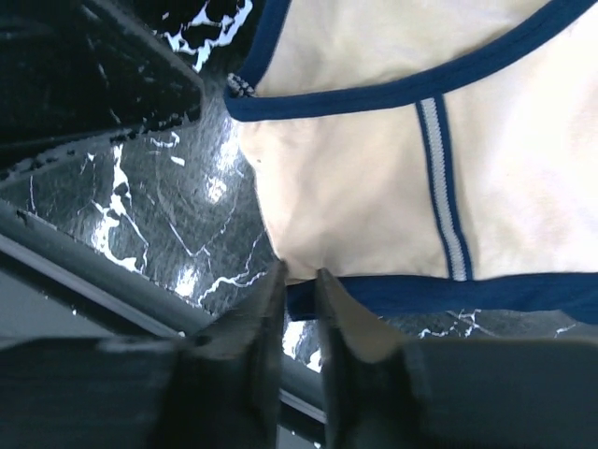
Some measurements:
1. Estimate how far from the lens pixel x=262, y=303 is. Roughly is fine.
0.10 m.
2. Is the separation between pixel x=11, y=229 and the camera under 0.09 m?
No.
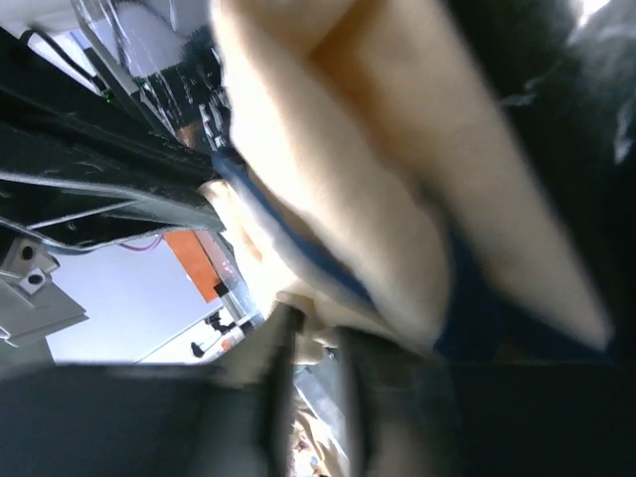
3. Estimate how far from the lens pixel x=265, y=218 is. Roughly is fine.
0.10 m.
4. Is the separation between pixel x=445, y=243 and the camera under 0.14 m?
Yes.
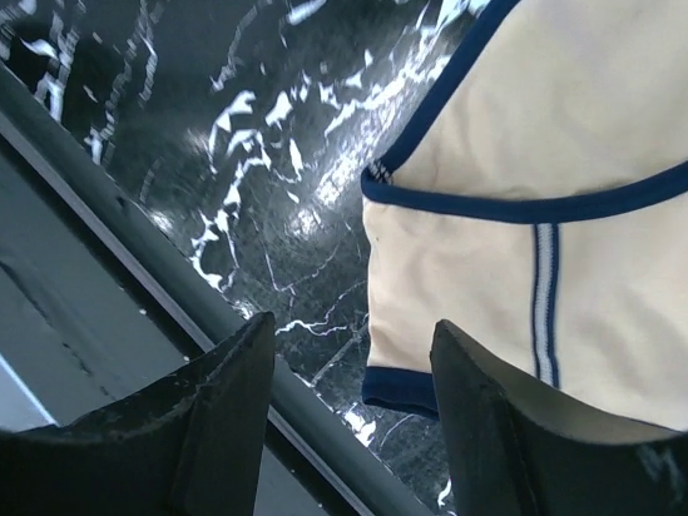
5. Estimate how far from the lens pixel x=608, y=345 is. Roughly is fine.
0.16 m.
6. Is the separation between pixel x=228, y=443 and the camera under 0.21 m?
Yes.
